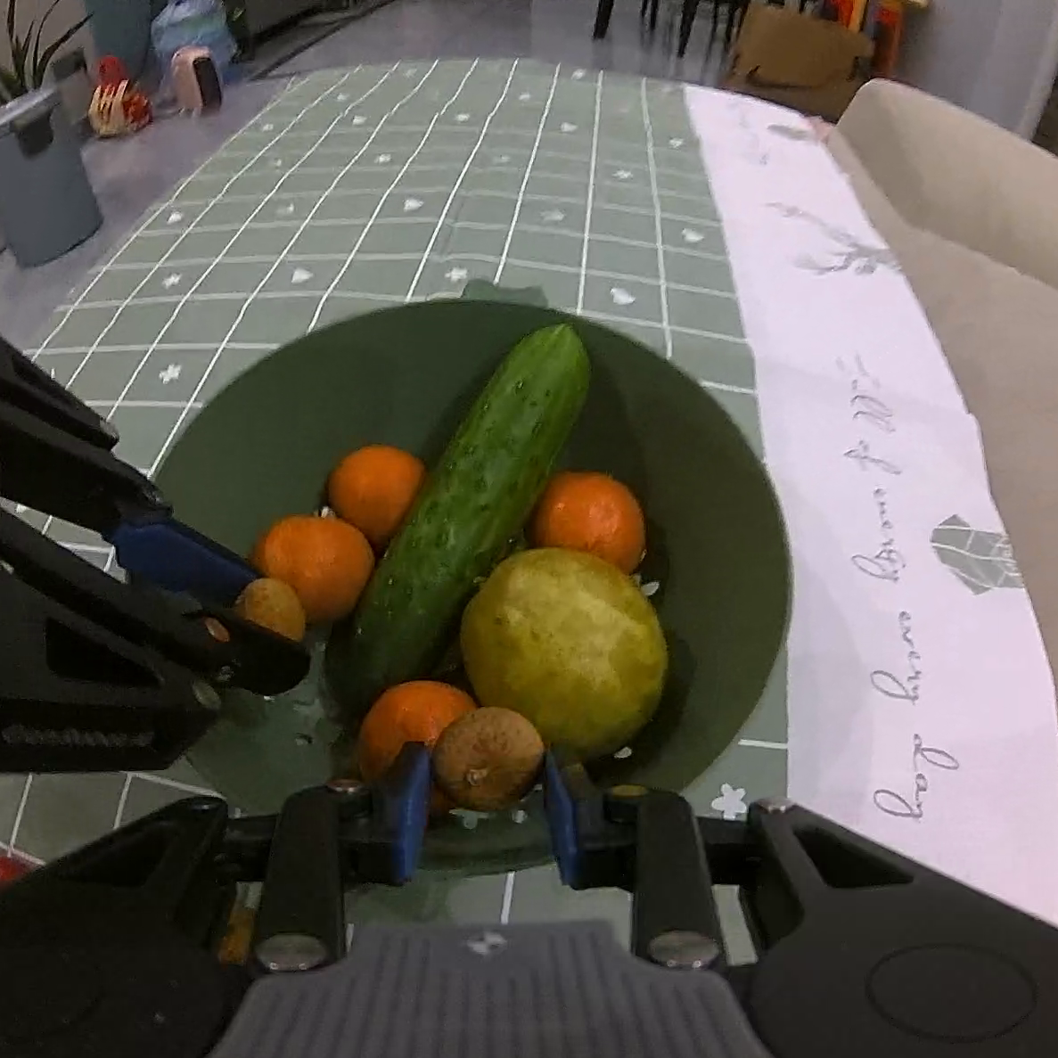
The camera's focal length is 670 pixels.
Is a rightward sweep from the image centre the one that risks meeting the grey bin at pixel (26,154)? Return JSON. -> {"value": "no"}
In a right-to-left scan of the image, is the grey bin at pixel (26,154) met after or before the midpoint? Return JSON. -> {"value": "after"}
